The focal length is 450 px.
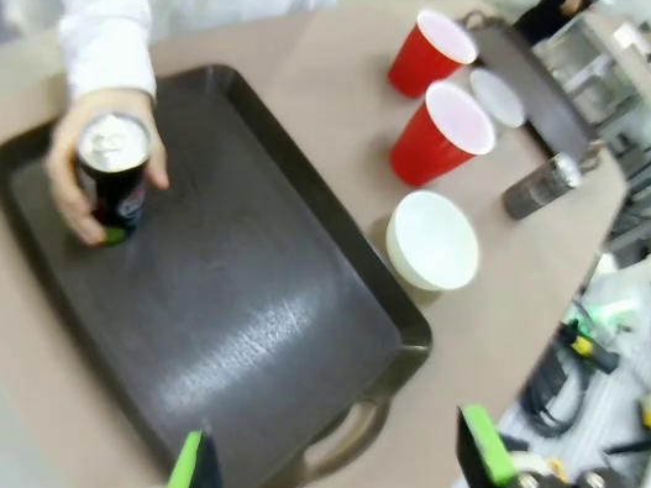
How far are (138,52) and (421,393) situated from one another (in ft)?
1.440

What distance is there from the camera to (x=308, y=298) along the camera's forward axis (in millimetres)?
428

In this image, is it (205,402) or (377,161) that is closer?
(205,402)

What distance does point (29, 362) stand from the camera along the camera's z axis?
0.288m

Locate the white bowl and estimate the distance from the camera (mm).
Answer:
(431, 239), 473 mm

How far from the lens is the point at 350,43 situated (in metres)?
0.651

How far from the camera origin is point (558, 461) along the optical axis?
678 mm

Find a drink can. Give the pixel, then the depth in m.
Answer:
(110, 176), 0.268 m

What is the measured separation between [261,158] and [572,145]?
2.355ft

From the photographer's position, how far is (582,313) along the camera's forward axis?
88.6cm

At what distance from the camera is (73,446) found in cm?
28.3

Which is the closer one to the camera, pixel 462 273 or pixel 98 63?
pixel 98 63

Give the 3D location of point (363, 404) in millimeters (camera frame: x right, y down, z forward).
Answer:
(38, 153, 410)

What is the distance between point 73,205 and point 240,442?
0.233 meters

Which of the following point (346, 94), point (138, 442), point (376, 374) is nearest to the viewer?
point (138, 442)

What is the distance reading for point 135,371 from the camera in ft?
1.079

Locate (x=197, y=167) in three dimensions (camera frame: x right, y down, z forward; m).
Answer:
(-0.127, -0.077, 0.428)

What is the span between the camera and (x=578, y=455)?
0.714 m
